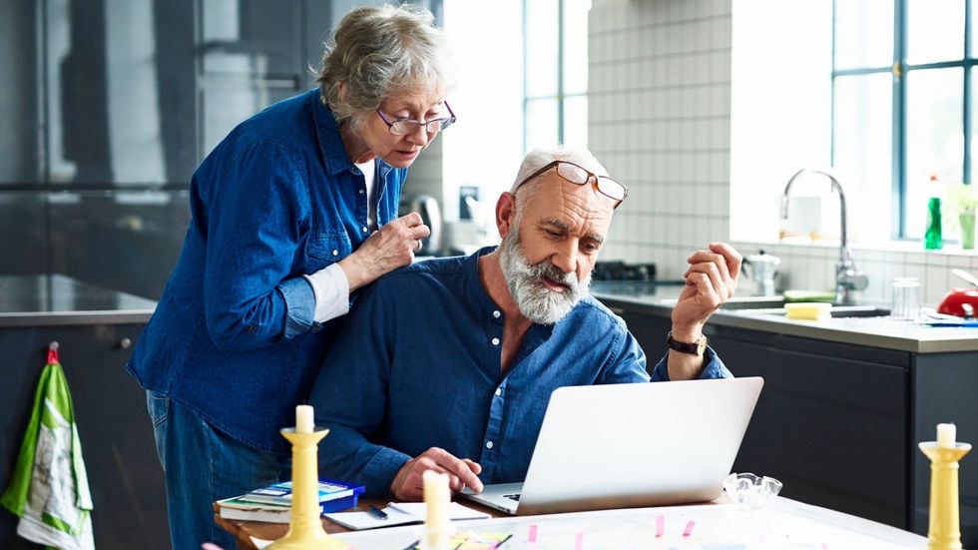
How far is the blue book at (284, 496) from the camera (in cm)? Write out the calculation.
Opposite edges: (235, 499), (364, 487)
Physical size ≈ 18.2 cm
Apparent size = √((364 − 235)² + (499 − 487)²) = 130 px
Focal length ≈ 1300 px
Depth = focal length × physical size / apparent size = 1300 × 18.2 / 130 = 182.0 cm
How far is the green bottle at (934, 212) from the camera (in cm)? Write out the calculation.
Opposite edges: (933, 173), (933, 250)
Physical size ≈ 24.7 cm
Apparent size = 250 − 173 = 77 px
Depth = focal length × physical size / apparent size = 1300 × 24.7 / 77 = 417.0 cm
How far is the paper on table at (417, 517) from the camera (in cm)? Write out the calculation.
Opposite edges: (324, 515), (490, 517)
Physical size ≈ 22.6 cm
Apparent size = √((490 − 324)² + (517 − 515)²) = 166 px
Depth = focal length × physical size / apparent size = 1300 × 22.6 / 166 = 177.0 cm
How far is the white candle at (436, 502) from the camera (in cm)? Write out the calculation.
Opposite edges: (435, 471), (438, 528)
Physical size ≈ 6.1 cm
Apparent size = √((438 − 435)² + (528 − 471)²) = 57 px
Depth = focal length × physical size / apparent size = 1300 × 6.1 / 57 = 139.1 cm
